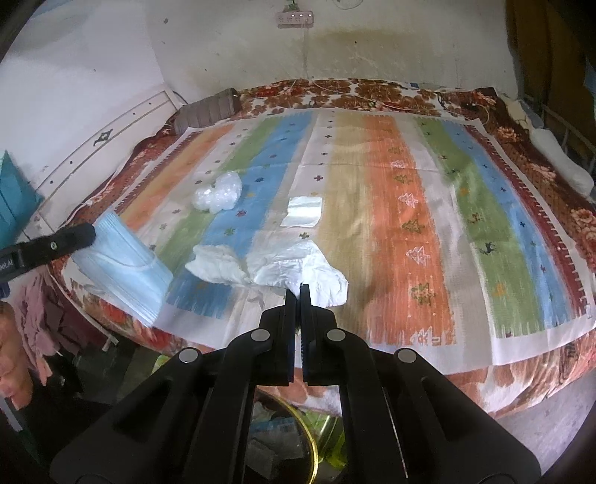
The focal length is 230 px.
Prompt: Say which is nearer to the lens: point (226, 66) or point (153, 225).
a: point (153, 225)
b: point (226, 66)
Response: a: point (153, 225)

Prompt: I'd like to know which is nearer the camera: point (249, 200) or point (466, 374).
a: point (249, 200)
b: point (466, 374)
Response: b: point (466, 374)

Prompt: Measure the straight-line distance from point (249, 200) to point (466, 374).
a: 50.3 cm
b: 370.0 cm
c: 190.3 cm
d: 97.9 cm
Response: a: 50.3 cm

Prompt: Which one is more distant from the lens: point (135, 299) or point (451, 311)?
a: point (135, 299)
b: point (451, 311)
Response: b: point (451, 311)

Prompt: What's the camera depth reading for point (409, 247)?
a: 78.5 cm
b: 33.4 cm
c: 51.2 cm
d: 21.8 cm
Response: b: 33.4 cm

